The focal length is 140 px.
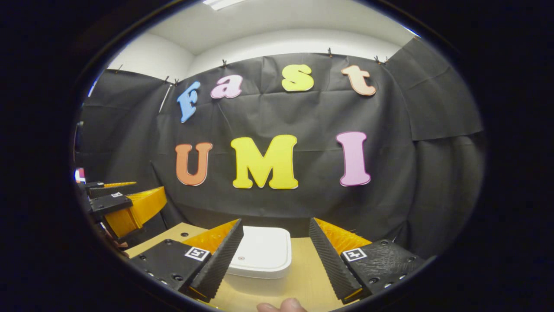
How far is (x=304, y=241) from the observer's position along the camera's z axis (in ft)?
2.137

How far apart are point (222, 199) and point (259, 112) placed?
592 mm

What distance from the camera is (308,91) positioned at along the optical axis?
2.204 ft

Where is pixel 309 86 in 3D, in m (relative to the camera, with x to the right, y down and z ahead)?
(0.181, -0.489, 0.667)

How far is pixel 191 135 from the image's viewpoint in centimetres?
76.7

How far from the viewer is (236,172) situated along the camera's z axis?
71.4 cm

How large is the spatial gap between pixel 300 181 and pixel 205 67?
1.297 m

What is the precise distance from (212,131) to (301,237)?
2.874ft

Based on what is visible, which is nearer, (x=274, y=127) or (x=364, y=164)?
(x=364, y=164)

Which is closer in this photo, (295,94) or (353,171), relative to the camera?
(353,171)

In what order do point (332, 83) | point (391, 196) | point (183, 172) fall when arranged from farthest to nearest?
point (183, 172), point (332, 83), point (391, 196)

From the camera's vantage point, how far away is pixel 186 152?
0.758 metres

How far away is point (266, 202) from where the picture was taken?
0.681 m

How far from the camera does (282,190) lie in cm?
67.6

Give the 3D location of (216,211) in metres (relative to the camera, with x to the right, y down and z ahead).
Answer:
(-0.362, 0.334, 0.707)

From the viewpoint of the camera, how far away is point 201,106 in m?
0.772

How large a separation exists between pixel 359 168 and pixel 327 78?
61.0 cm

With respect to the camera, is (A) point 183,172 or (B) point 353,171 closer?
(B) point 353,171

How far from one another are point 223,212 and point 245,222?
0.138m

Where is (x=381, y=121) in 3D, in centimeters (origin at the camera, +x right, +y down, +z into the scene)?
(56.8, -24.5, 56.0)

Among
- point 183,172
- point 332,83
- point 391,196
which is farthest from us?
point 183,172

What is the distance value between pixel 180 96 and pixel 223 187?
0.921 metres

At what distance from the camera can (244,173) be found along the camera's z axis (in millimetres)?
708
